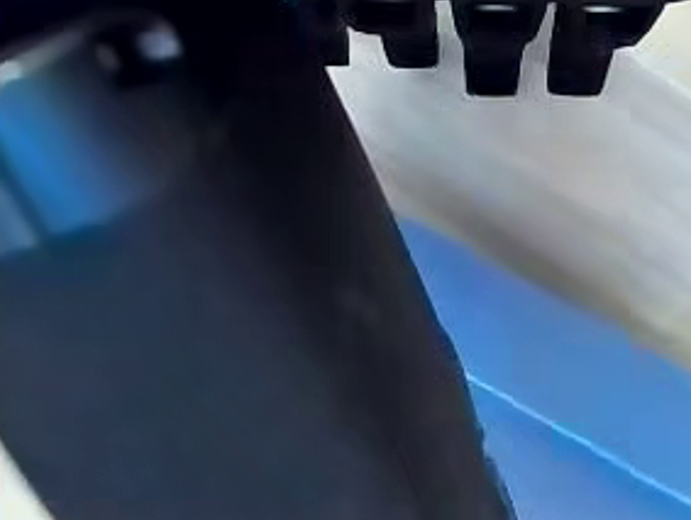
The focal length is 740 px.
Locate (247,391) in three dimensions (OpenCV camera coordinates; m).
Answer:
(-0.007, 0.010, 0.061)

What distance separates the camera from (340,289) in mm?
62

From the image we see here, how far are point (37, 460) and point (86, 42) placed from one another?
34mm

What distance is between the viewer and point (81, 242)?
0.172 feet

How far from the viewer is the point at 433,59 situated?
0.134m

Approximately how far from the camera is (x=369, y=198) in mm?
67

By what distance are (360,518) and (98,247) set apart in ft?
0.110

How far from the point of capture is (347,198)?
0.209 feet

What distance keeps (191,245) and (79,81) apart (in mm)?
13

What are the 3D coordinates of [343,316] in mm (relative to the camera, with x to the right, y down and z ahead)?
(0, 4, 62)

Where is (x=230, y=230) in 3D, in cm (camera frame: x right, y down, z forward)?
(-0.8, -0.2, 5.6)

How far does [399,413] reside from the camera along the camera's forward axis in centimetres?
6.8

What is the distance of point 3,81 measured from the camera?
0.157ft

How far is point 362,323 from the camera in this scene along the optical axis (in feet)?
0.210

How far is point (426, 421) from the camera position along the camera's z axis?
0.071 metres
